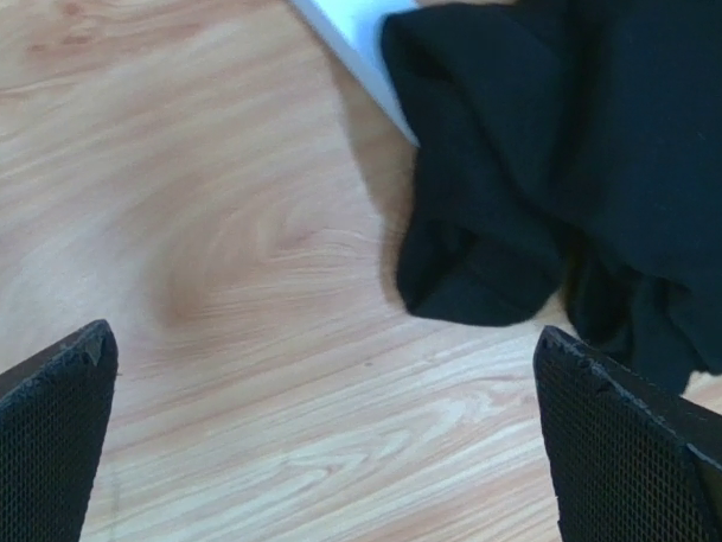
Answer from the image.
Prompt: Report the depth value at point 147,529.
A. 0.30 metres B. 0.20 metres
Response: A

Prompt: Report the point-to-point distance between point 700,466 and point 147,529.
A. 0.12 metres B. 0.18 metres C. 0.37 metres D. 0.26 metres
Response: D

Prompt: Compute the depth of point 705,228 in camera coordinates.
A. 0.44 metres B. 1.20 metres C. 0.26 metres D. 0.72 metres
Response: C

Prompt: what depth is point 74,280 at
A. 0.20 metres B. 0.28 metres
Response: B

